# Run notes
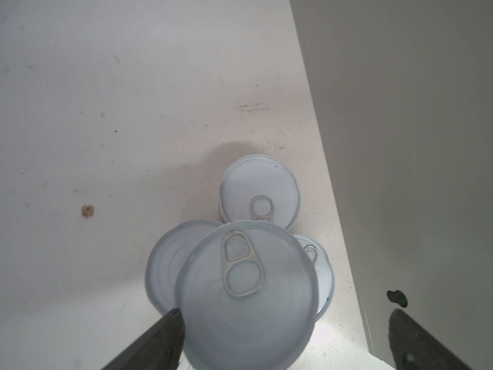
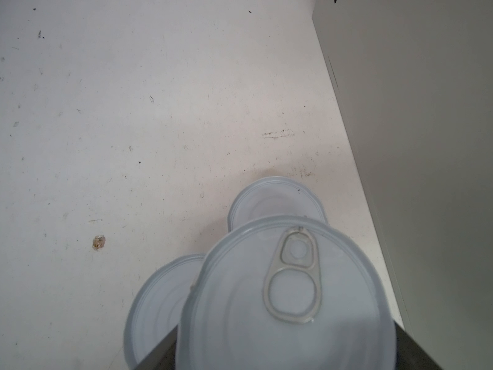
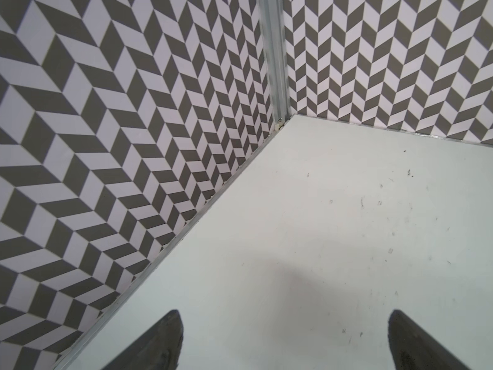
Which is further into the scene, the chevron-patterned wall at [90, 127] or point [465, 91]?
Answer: The more distant is point [465, 91].
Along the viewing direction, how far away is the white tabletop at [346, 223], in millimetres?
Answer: I'd estimate 243 mm.
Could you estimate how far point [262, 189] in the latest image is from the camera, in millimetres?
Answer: Around 327 mm.
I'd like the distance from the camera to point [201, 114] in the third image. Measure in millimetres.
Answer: Close to 349 mm.
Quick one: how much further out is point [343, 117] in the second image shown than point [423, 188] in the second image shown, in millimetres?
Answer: Just about 120 mm.
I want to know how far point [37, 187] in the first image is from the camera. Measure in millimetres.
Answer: Depth: 224 mm.
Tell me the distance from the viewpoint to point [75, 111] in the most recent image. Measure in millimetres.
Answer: The depth is 236 mm.
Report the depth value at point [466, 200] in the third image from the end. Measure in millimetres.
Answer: 110 mm, roughly.
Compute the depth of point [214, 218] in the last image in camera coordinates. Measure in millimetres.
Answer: Its depth is about 309 mm.
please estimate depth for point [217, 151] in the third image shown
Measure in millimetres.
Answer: I'd estimate 394 mm.
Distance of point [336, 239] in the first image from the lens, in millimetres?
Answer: Its depth is about 244 mm.
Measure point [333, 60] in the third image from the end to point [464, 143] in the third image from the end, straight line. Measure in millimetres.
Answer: Approximately 169 mm.
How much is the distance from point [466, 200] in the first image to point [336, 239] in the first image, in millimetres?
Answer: Around 147 mm, point to point.
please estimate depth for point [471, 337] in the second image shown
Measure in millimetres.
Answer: Looks like 103 mm.
